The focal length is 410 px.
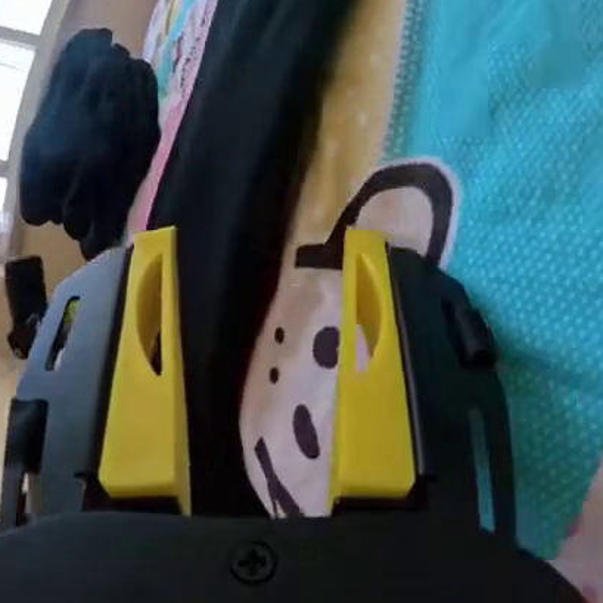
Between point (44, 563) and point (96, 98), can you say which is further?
point (96, 98)

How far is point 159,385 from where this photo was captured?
75 mm

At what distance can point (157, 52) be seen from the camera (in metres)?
0.73

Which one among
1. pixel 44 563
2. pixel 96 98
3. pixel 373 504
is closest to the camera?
pixel 44 563

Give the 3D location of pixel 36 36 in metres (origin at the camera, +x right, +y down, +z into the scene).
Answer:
(-1.000, -0.990, 1.134)

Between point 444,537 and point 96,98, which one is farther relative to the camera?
point 96,98

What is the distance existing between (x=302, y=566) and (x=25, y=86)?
1727 millimetres

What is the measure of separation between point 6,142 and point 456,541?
1.79 metres

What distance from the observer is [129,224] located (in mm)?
657

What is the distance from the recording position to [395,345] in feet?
0.28

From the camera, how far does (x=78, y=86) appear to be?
1.943 feet

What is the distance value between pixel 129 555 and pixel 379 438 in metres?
0.04

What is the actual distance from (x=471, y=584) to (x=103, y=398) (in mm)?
68

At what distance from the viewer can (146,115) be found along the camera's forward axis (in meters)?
0.60

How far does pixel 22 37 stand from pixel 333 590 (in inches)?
71.37

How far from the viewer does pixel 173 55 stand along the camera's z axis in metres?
0.61

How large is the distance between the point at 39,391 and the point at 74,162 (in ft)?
2.07

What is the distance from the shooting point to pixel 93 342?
0.08 m

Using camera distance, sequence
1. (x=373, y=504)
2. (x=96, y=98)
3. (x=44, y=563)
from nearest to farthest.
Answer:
(x=44, y=563)
(x=373, y=504)
(x=96, y=98)

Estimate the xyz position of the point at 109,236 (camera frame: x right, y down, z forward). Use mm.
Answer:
(-346, -112, 683)

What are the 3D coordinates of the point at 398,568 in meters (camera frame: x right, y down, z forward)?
(0.014, 0.036, 0.049)

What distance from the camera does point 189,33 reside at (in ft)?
1.81
